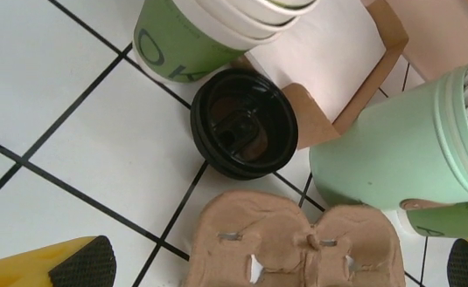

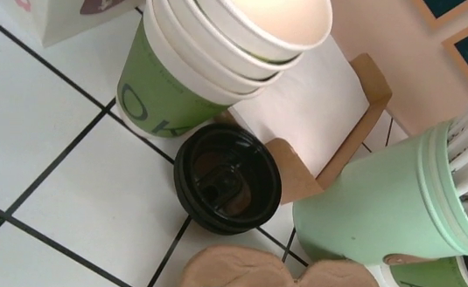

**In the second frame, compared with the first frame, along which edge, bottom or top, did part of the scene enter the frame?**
Top.

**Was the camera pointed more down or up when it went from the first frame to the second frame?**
Up.

